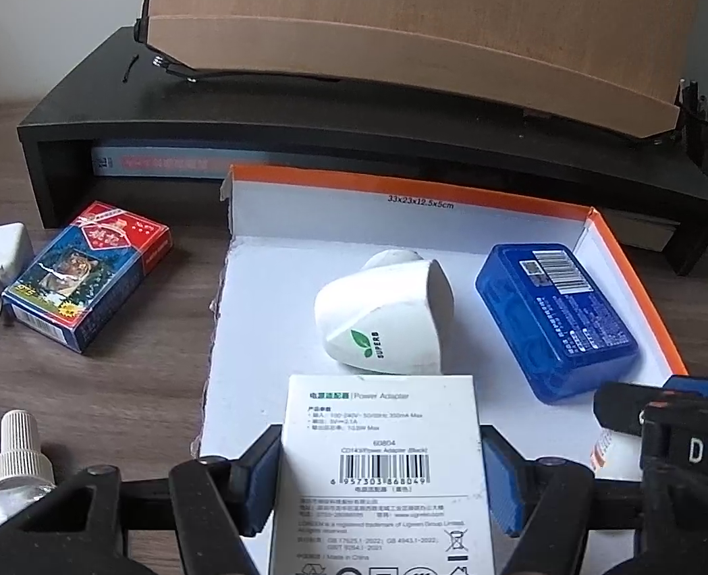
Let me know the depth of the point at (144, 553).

roughly 165 mm

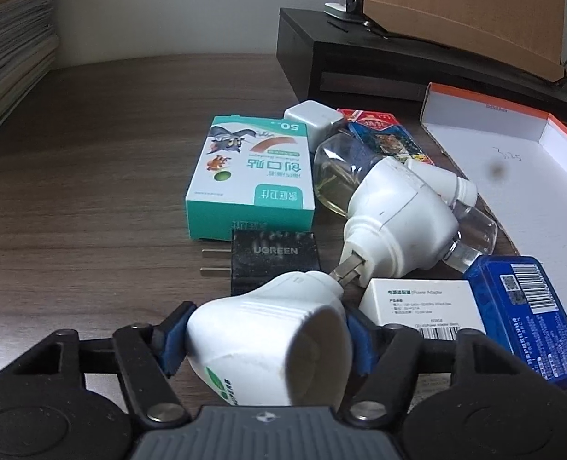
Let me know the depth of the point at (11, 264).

roughly 165 mm

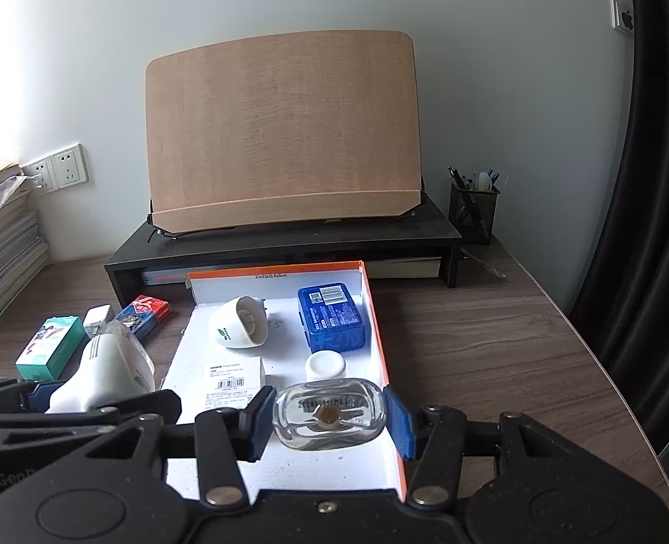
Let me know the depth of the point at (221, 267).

roughly 452 mm

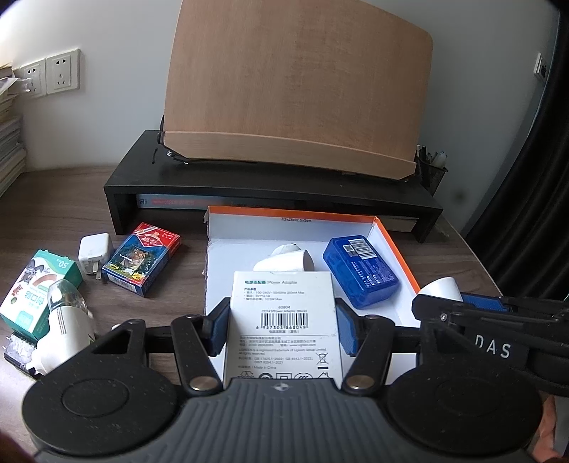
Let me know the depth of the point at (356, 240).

roughly 332 mm

